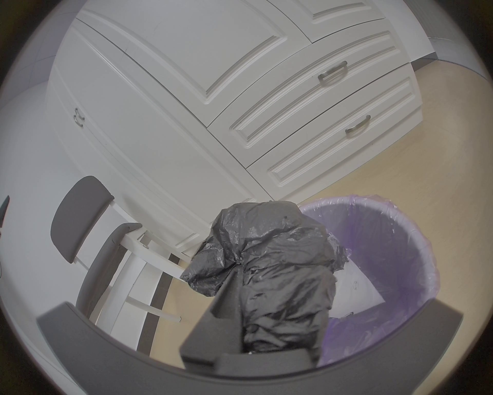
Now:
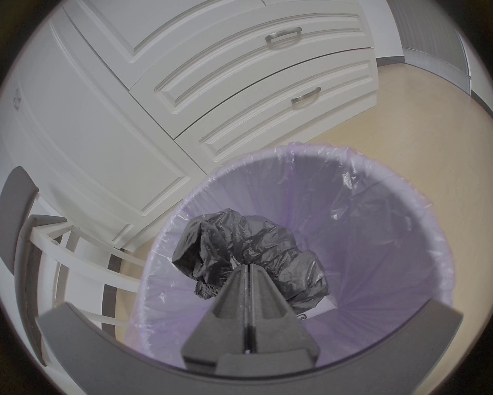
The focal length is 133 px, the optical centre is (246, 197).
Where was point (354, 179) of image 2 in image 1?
[392, 225]
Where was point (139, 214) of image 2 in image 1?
[206, 226]
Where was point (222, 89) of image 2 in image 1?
[286, 127]
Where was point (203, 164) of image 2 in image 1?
[269, 189]
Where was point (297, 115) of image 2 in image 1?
[352, 143]
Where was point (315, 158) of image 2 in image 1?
[368, 207]
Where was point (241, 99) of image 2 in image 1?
[302, 134]
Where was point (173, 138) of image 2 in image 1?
[245, 167]
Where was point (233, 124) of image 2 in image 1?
[296, 155]
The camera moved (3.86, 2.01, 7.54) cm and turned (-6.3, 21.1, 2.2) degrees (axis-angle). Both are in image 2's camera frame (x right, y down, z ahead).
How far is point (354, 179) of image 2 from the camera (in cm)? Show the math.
Match in image 1: (392, 225)
Lens distortion: too large to triangulate
Depth by eye ≈ 7.0 cm
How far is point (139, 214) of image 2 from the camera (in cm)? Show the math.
Match in image 1: (206, 226)
Lens distortion: too large to triangulate
Depth by eye ≈ 47.2 cm
